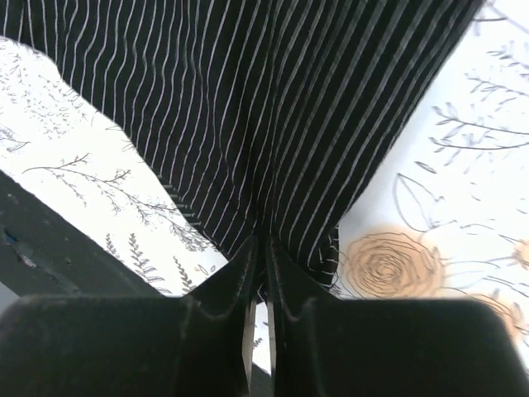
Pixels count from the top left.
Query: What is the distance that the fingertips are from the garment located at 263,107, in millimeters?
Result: 60 mm
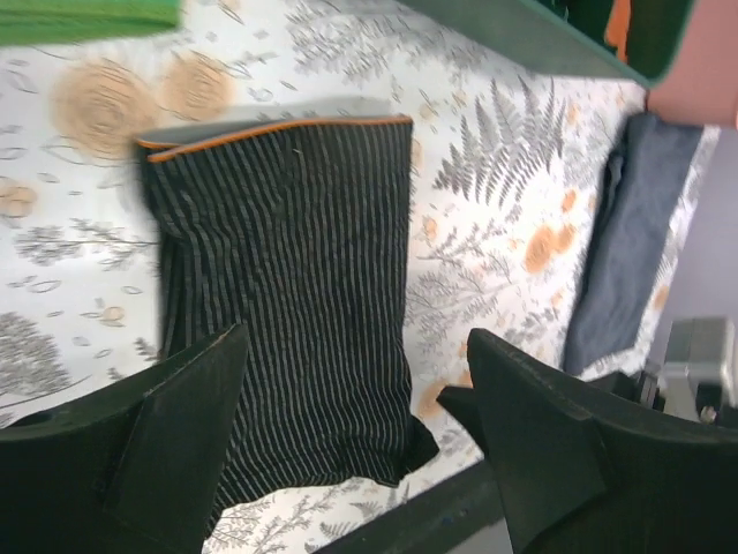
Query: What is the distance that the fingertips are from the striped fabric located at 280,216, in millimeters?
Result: 117 mm
